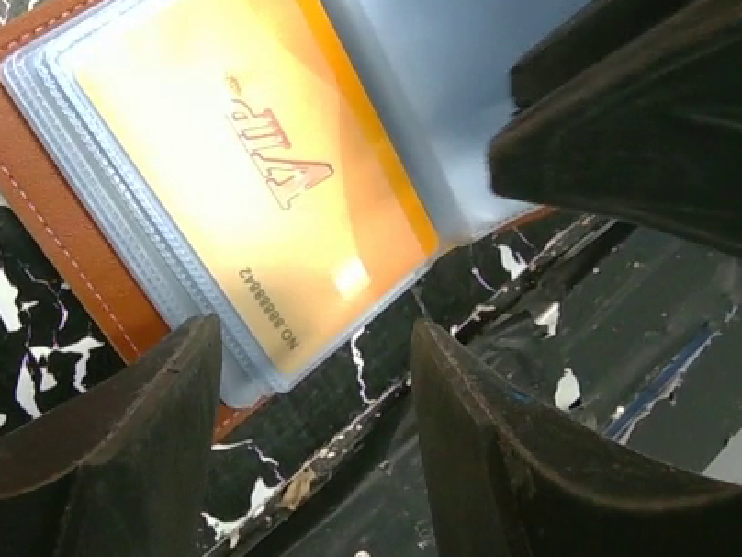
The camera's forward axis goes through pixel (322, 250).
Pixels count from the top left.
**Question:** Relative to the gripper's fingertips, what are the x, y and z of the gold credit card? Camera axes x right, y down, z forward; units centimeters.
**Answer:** -1.7, -5.1, 0.4

